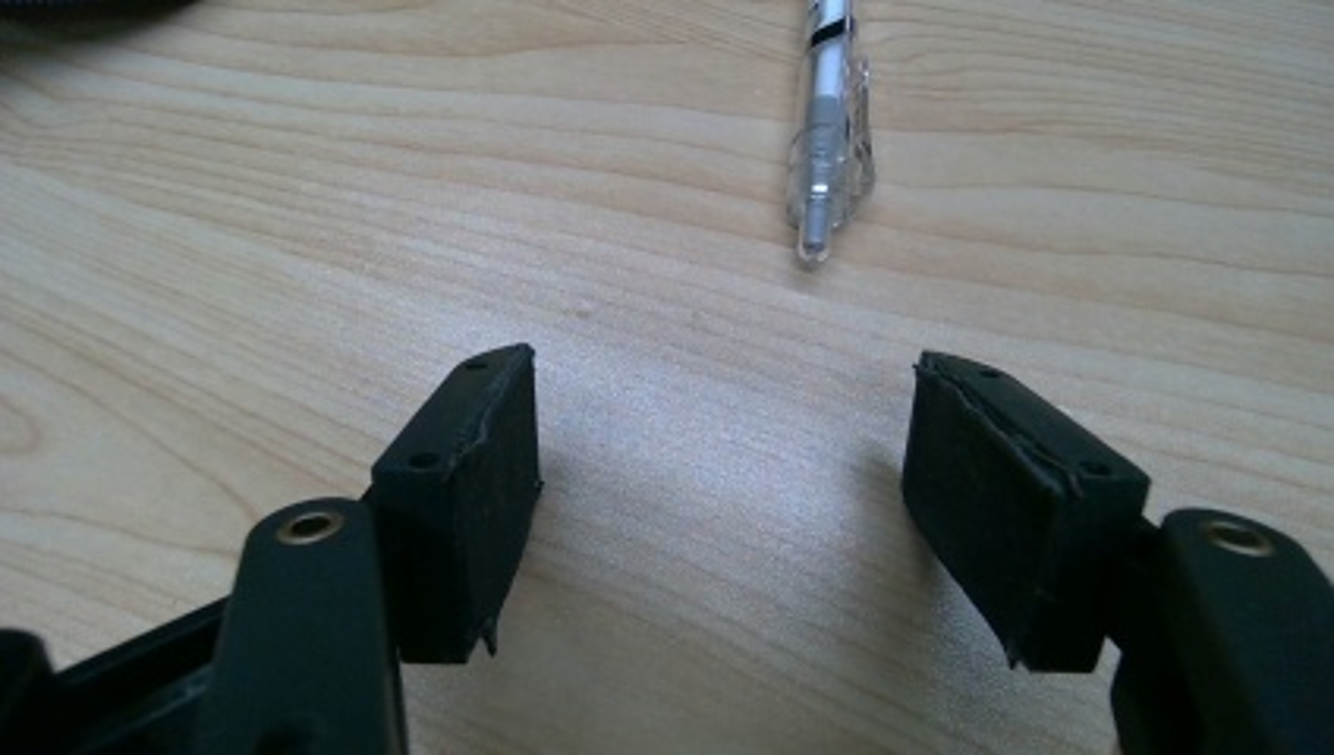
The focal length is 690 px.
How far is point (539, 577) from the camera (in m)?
0.10
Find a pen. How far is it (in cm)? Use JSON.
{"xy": [825, 127], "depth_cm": 13.2}
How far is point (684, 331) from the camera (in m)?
0.12
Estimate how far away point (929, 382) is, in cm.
8.3
